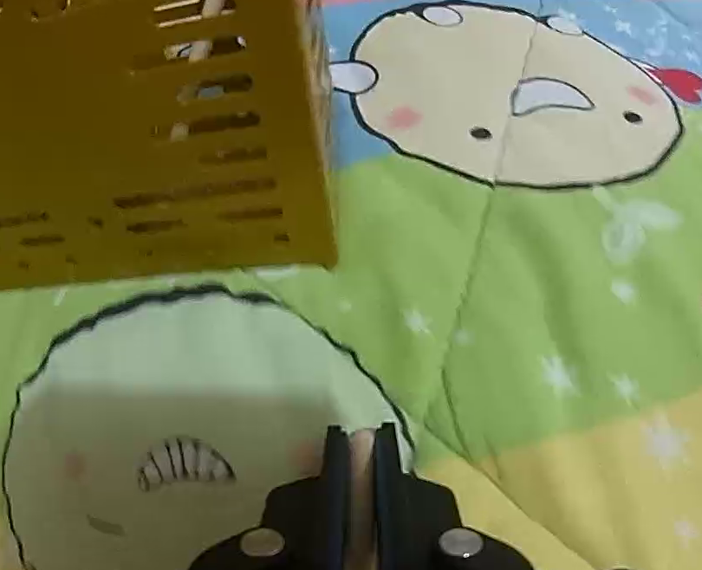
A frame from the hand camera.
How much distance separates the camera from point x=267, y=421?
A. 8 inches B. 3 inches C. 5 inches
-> C
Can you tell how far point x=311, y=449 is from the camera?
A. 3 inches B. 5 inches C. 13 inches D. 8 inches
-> B
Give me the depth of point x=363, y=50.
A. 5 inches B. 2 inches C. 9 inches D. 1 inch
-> C
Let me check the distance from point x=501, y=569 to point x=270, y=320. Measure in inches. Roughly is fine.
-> 4 inches.
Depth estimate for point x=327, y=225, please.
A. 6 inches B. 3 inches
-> A
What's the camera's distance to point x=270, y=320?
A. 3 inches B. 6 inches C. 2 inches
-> B
